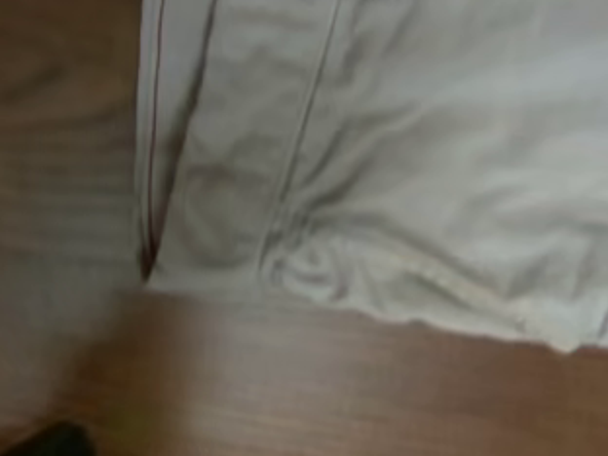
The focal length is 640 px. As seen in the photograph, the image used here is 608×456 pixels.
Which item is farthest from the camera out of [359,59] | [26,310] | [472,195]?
[26,310]

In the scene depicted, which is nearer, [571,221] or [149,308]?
[571,221]

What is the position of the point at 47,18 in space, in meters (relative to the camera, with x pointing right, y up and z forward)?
(-0.086, 0.071, 0.223)

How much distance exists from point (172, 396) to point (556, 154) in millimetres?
202

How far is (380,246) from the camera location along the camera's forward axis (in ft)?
0.814

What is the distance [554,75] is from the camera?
0.226m

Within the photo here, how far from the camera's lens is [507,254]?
0.834ft

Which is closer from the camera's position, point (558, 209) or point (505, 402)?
point (558, 209)

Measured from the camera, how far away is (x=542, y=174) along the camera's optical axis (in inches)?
9.54

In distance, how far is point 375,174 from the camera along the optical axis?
238mm

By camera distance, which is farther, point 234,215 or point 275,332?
point 275,332

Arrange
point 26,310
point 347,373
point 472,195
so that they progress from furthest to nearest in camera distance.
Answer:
1. point 347,373
2. point 26,310
3. point 472,195

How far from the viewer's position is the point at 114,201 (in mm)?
255

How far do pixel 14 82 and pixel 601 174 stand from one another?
8.74 inches

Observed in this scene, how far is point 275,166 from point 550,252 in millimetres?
118

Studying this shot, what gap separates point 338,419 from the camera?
1.031 ft

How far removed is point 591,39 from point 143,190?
0.175m

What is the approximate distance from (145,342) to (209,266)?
6.7 cm

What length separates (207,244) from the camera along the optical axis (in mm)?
238

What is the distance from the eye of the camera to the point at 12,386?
0.965ft

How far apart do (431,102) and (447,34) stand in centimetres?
2.4

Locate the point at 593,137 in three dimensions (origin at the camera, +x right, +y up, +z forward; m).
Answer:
(0.112, 0.035, 0.236)

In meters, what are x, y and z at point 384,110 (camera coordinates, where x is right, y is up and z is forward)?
(0.030, 0.043, 0.230)
